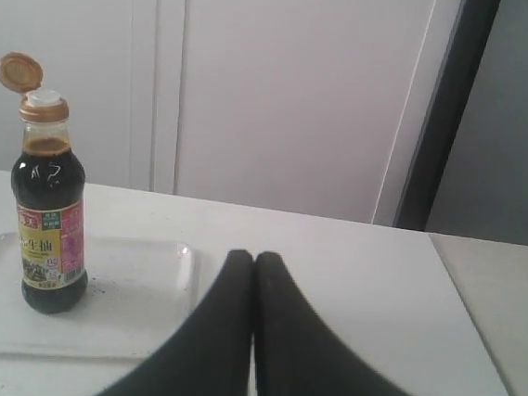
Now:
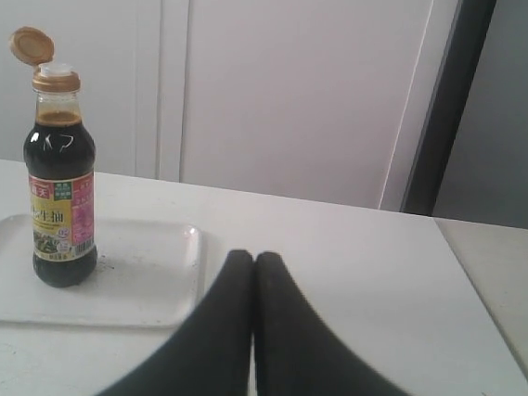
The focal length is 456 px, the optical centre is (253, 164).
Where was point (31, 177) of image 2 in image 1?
[18, 206]
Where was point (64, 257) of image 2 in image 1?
[53, 285]
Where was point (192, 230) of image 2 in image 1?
[185, 250]
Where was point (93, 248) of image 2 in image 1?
[83, 274]
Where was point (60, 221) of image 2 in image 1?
[49, 250]
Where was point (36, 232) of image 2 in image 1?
[25, 259]
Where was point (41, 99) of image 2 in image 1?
[28, 128]
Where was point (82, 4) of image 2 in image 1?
[75, 6]
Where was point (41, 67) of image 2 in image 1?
[28, 95]
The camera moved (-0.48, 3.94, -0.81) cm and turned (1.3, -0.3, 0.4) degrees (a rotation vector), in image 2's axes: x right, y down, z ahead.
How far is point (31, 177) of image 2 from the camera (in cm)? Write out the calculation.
Match in image 1: (18, 206)
Lens distortion: small
With the camera's turn undone = (18, 206) rotated by (-1.3, 0.3, -0.4) degrees = (21, 218)
Parallax in y = 218 - 177 = 41 px
Pixels from centre = 218 - 164 = 54 px
Depth = (focal length * move down - pixels from centre * move ahead) / parallax = (456 * 3.94 - 54 * (-0.81)) / 41 = (1796.64 - (-43.74)) / 41 = 1840.38 / 41 = 44.9 cm
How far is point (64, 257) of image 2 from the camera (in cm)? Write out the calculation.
Match in image 1: (53, 285)
Lens distortion: small
With the camera's turn undone = (53, 285) rotated by (-1.3, 0.3, -0.4) degrees = (55, 297)
Parallax in y = 297 - 257 = 40 px
Pixels from centre = 297 - 164 = 133 px
Depth = (focal length * move down - pixels from centre * move ahead) / parallax = (456 * 3.94 - 133 * (-0.81)) / 40 = (1796.64 - (-107.73)) / 40 = 1904.37 / 40 = 47.6 cm
